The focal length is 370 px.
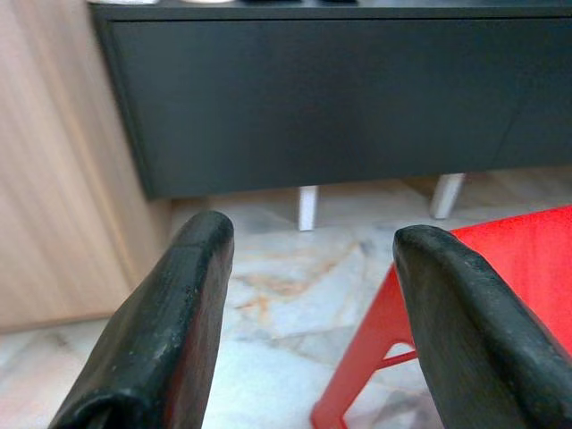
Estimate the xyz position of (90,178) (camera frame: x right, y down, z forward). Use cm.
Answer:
(-26.3, -4.5, 48.0)

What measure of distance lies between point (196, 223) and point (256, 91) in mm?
568

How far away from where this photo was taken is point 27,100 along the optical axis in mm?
402

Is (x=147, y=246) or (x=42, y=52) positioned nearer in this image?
(x=42, y=52)

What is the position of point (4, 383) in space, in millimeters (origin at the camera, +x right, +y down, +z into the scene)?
(-507, 306, 644)

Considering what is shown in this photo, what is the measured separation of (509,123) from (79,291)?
2.964ft

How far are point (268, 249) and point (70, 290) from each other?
448 mm

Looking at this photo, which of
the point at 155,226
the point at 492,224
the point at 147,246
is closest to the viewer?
the point at 492,224

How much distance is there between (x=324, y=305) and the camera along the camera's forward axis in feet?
2.630

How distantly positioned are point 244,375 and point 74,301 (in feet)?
1.073

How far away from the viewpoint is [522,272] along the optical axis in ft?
0.999

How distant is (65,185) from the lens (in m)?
0.478

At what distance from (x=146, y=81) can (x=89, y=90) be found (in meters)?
0.103

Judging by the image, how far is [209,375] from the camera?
0.250ft

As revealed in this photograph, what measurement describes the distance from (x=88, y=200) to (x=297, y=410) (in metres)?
0.481

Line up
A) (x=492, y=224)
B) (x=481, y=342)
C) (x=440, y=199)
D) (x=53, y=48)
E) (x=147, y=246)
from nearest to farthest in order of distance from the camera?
1. (x=481, y=342)
2. (x=492, y=224)
3. (x=53, y=48)
4. (x=147, y=246)
5. (x=440, y=199)

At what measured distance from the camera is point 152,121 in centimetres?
61.3

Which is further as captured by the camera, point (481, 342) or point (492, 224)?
point (492, 224)

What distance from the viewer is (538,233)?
0.343 meters

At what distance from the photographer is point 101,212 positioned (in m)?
0.516

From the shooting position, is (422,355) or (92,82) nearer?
(422,355)

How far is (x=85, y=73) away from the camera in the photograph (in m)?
0.480

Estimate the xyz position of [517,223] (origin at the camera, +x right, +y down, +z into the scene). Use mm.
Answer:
(225, 12, 356)
